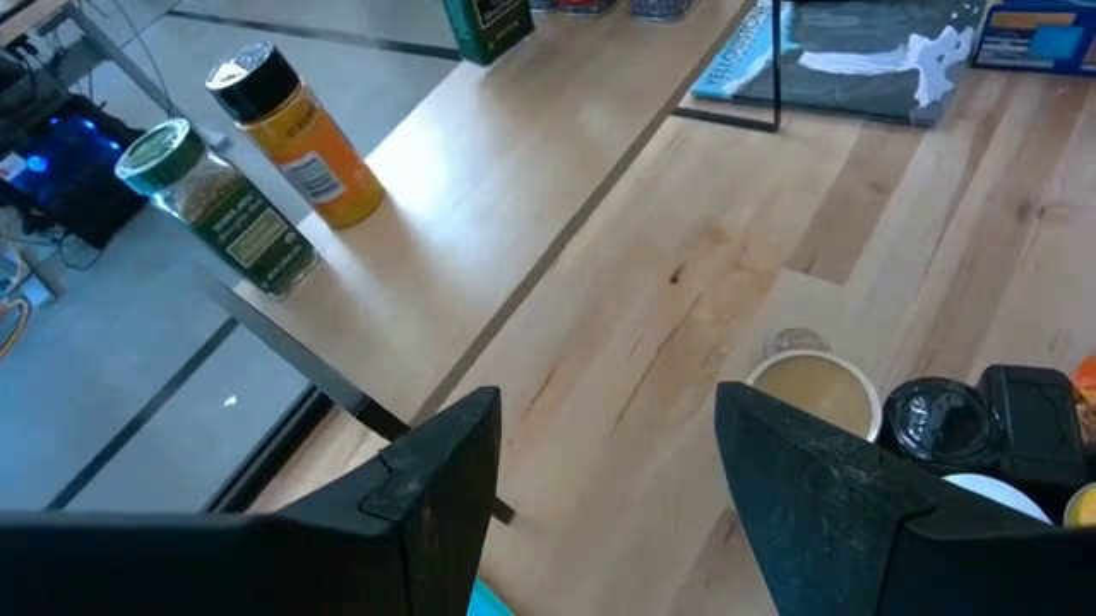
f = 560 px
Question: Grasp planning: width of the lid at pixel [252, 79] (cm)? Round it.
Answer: 4 centimeters

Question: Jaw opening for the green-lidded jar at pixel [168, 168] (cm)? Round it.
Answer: 4 centimeters

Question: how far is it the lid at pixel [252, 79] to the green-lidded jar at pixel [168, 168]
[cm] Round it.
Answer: 6 centimeters

